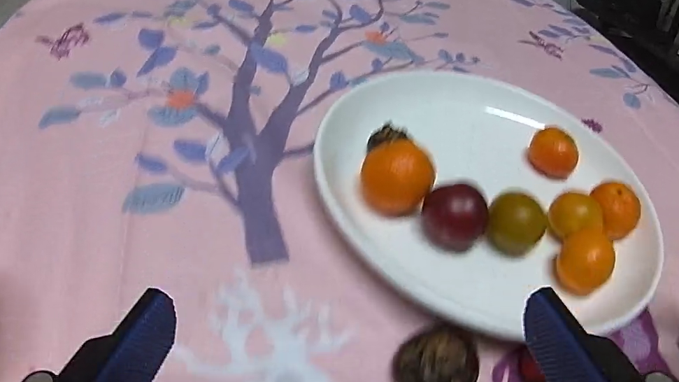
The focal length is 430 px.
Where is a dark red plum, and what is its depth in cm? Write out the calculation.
Position in the image: (453, 217)
Edges: (443, 249), (465, 183)
Span in the image = sqrt((465 - 443)^2 + (249 - 183)^2) = 70 px
Real span ≈ 3.9 cm
Distance from the camera = focal length * real span / span in the image = 430 * 3.9 / 70 = 24.0 cm
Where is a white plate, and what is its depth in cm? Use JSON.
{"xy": [466, 105], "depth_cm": 36.4}
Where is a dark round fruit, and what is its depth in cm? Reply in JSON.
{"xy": [435, 364], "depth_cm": 18.5}
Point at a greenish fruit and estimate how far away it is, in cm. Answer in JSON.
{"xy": [517, 222], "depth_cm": 23.8}
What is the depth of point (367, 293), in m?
0.229
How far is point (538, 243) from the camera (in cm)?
26.5
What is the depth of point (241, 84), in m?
0.365
